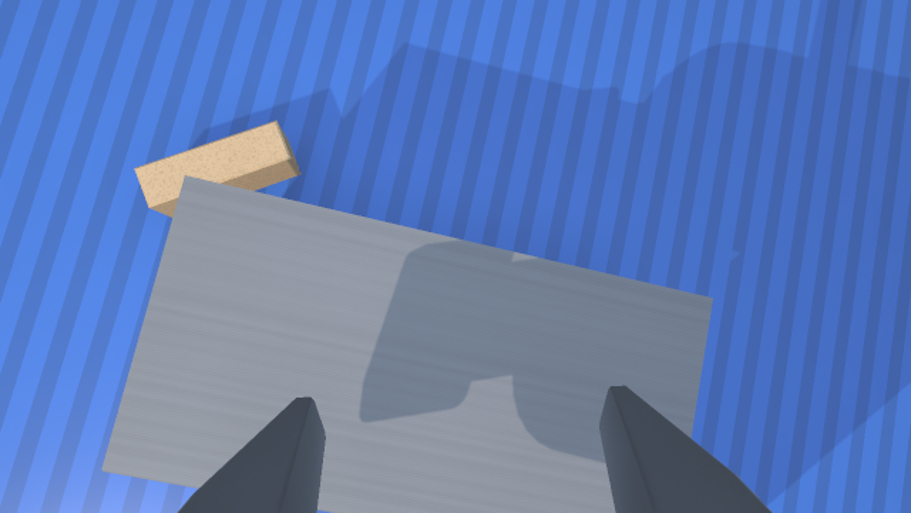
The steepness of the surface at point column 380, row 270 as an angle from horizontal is 0 degrees.
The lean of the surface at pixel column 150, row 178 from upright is 90 degrees.
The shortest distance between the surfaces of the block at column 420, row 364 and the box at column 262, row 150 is 0.014 meters.
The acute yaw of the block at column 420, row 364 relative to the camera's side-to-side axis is 12 degrees.
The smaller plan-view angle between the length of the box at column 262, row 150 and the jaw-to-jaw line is 20 degrees.
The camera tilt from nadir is 9 degrees.
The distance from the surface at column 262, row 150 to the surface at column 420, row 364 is 0.113 meters.
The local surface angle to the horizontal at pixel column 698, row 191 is 0 degrees.
